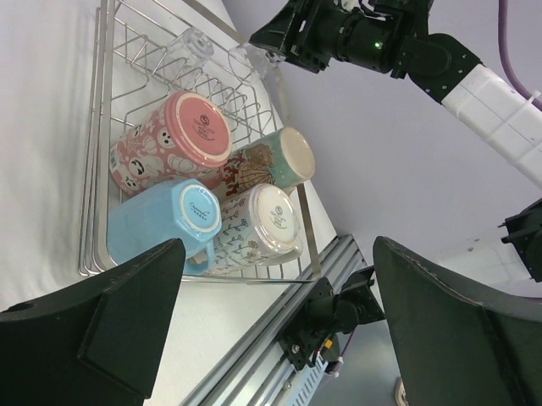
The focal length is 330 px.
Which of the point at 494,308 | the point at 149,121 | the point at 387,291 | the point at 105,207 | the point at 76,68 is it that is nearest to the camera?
the point at 494,308

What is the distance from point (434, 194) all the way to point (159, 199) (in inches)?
24.92

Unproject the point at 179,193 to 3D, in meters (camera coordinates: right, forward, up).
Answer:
(-0.084, 0.293, 0.009)

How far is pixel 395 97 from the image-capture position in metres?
0.709

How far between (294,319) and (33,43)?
1.704 ft

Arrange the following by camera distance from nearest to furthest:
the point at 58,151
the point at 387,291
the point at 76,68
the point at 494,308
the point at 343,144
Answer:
the point at 494,308
the point at 387,291
the point at 58,151
the point at 76,68
the point at 343,144

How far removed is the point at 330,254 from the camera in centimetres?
75.4

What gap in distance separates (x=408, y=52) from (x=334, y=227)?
0.559 m

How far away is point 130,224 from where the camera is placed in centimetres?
30.0

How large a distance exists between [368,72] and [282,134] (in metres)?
0.414

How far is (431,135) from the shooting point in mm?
698

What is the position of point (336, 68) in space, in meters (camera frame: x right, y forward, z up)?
(0.139, 0.748, 0.308)

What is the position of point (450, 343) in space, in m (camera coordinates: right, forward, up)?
(0.044, 0.082, -0.035)

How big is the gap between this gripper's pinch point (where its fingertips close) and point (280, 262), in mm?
302

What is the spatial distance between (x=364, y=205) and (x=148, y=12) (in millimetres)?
606

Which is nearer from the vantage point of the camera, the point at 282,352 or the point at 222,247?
the point at 222,247

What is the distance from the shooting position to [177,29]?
1.972ft

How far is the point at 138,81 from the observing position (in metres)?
0.483

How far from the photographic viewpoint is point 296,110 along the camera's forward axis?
824 millimetres

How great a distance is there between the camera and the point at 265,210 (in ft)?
1.230

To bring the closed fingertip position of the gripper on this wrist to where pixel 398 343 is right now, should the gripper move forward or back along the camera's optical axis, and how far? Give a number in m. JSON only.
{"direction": "back", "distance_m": 0.031}

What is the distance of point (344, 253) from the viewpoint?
792 millimetres

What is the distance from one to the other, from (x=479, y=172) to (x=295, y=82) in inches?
17.95

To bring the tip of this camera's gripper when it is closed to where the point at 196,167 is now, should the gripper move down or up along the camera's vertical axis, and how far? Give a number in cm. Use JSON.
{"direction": "up", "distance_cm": 5.5}

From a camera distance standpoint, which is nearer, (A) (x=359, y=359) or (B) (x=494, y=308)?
(B) (x=494, y=308)

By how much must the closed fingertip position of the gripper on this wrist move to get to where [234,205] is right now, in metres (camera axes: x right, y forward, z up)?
(-0.048, 0.228, 0.016)

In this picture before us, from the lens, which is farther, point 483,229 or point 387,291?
point 483,229
